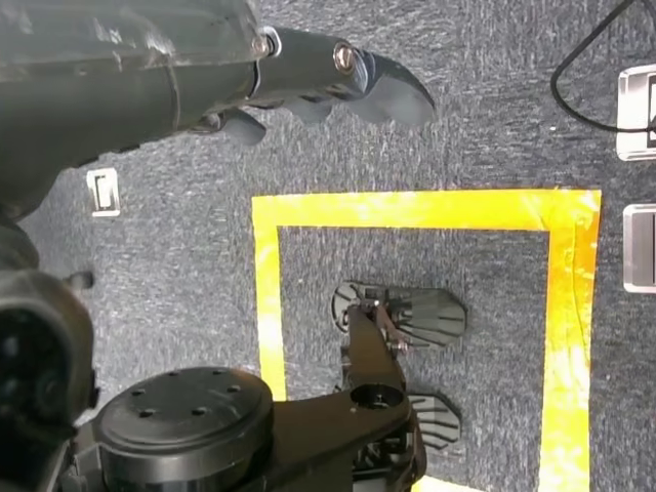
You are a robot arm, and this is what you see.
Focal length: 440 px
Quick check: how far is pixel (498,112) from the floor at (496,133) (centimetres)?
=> Close to 2.9cm.
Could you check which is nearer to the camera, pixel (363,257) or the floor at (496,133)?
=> Going with the floor at (496,133).
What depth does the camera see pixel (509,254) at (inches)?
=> I'd estimate 24.6in.
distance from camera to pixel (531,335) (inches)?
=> About 24.7in.
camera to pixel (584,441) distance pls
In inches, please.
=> Looks like 24.2in.
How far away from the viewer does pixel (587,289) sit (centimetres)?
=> The depth is 58.6cm.
